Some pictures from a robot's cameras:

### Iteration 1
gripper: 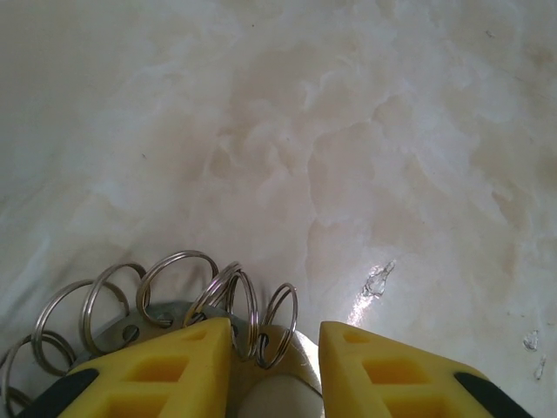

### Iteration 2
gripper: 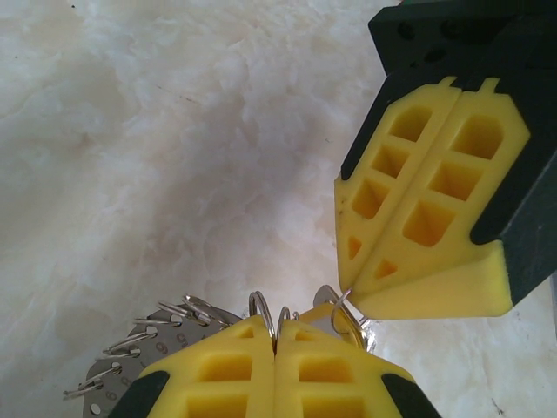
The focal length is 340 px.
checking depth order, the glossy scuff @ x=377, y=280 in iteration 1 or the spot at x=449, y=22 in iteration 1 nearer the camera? glossy scuff @ x=377, y=280 in iteration 1
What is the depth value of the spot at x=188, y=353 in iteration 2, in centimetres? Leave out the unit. 7.2
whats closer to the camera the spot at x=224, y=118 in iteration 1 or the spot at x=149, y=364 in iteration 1 spot at x=149, y=364 in iteration 1
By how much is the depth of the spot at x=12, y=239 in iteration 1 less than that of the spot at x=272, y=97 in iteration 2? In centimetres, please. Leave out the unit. 19.9
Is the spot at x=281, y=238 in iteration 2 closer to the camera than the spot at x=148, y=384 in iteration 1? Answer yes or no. no
